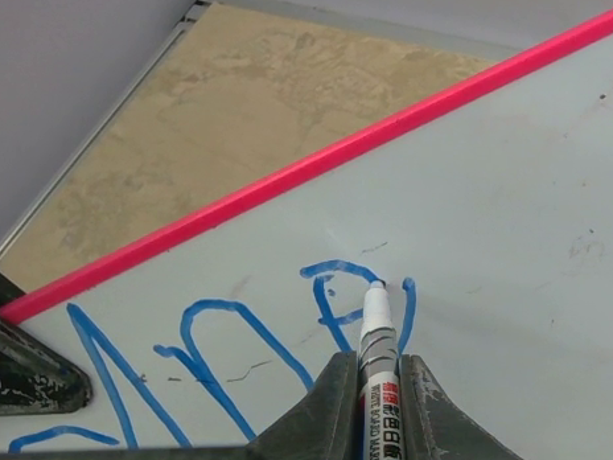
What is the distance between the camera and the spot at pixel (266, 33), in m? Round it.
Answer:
Depth: 0.65 metres.
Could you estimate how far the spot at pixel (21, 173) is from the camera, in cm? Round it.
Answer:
Maybe 66 centimetres.
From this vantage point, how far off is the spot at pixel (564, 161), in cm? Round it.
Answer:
Around 17 centimetres.
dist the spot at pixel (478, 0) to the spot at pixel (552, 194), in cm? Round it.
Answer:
About 40 centimetres.
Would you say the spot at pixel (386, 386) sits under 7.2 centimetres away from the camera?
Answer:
No
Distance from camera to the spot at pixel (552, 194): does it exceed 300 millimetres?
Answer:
No
